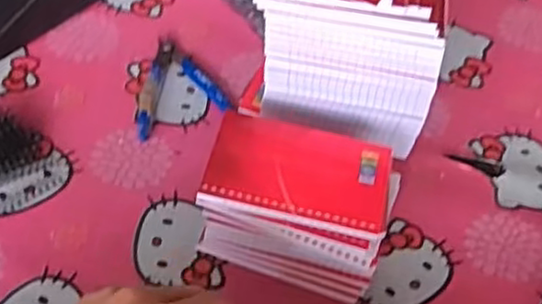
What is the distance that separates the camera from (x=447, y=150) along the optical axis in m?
0.630

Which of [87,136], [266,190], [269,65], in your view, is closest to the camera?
[266,190]

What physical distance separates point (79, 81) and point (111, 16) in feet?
0.284

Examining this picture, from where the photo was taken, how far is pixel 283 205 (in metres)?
0.495

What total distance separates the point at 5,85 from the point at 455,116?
1.361 ft

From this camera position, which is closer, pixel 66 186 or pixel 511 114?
pixel 66 186

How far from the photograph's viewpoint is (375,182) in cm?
51.3

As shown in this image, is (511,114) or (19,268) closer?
(19,268)

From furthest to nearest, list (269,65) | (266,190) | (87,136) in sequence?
(87,136) > (269,65) > (266,190)

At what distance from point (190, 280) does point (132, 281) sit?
0.045m

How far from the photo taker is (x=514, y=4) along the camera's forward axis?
0.757m

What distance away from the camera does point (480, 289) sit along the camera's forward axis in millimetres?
555

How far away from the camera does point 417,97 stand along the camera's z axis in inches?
21.69

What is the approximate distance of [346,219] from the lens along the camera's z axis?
495mm

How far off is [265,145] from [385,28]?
121 millimetres

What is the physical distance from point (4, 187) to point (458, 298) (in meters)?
0.377

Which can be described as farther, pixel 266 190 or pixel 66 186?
pixel 66 186

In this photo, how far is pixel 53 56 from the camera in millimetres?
660

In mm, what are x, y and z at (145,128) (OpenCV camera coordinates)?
(-109, -20, 609)

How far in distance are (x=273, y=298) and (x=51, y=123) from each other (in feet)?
0.823

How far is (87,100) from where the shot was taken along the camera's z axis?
2.081 feet

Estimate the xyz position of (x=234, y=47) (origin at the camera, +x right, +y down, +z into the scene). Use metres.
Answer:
(-0.036, -0.101, 0.682)

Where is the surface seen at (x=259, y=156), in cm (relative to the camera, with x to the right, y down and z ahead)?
(-0.8, 0.4, 51.6)
